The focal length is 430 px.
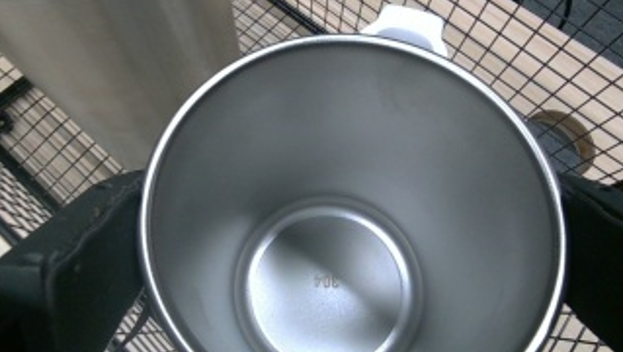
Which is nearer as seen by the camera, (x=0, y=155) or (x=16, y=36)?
(x=16, y=36)

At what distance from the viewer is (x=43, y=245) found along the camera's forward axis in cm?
6.0

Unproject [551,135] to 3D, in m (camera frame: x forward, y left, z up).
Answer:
(0.290, -0.165, 0.028)

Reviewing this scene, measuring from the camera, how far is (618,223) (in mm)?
70

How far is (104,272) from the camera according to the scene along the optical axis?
0.07 metres

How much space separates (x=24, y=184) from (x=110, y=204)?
0.749 ft

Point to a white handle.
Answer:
(405, 24)

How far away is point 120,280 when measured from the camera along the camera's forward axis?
0.08 m

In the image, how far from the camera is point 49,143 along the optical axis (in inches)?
10.47

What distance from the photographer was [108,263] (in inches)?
2.80

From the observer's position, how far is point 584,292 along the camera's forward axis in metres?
0.08

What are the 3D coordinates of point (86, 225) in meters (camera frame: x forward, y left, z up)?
(0.065, 0.035, -0.008)

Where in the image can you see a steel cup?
(354, 227)

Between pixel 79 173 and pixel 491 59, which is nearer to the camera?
pixel 79 173

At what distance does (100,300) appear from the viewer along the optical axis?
69 mm

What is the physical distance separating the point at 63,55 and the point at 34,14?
0.02m

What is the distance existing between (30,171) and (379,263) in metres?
0.24
